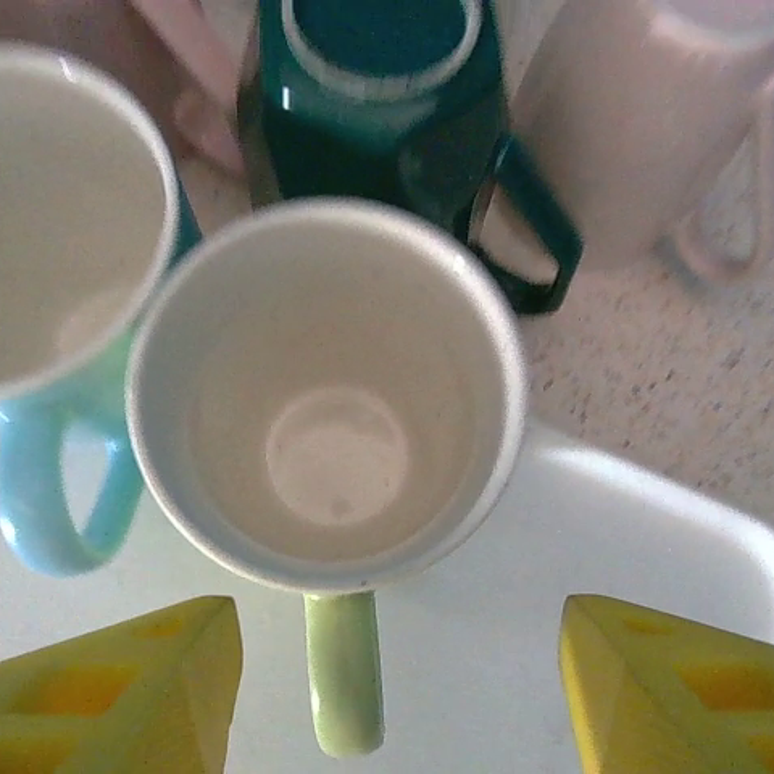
Q: Reading the image line by line, starting at the top like a page of text, which of the cream mug @ (326, 374) or the green mug @ (376, 97) comes earlier?
A: the green mug
Q: Which side edge, left or right, could the white tray @ (584, 523) reach only after the longer sideways trip?
A: left
